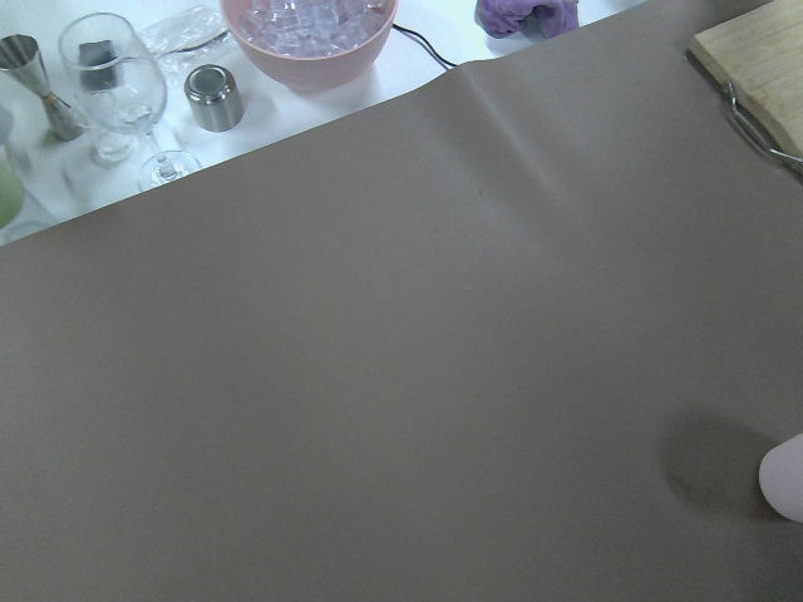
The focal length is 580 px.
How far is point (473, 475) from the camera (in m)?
0.45
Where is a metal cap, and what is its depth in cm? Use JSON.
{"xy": [210, 87], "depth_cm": 61.4}
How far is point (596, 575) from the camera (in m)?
0.43
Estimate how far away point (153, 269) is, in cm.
51.0
